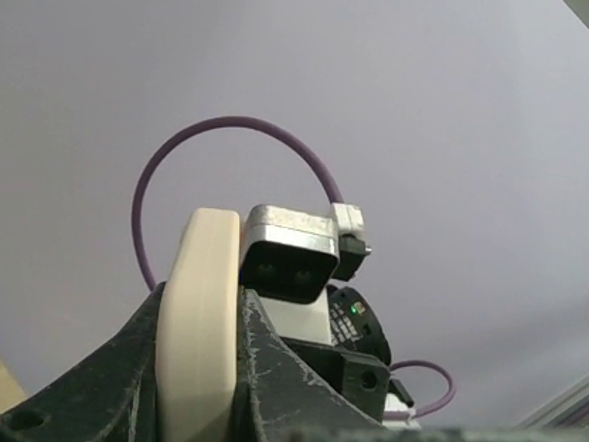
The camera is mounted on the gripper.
Comparing how far the surface at (152, 363) and the surface at (518, 281) are from the camera, the farther is the surface at (518, 281).
Comparing how far the surface at (349, 378) and the surface at (441, 95) are from the camera, the farther is the surface at (441, 95).
Measured in 3D, the distance from the surface at (349, 378) to the surface at (568, 421) is 0.665 m.
The distance between the lens and the surface at (511, 278) is 0.843 m.
The distance of the surface at (152, 363) from the surface at (511, 278) is about 0.810 m.
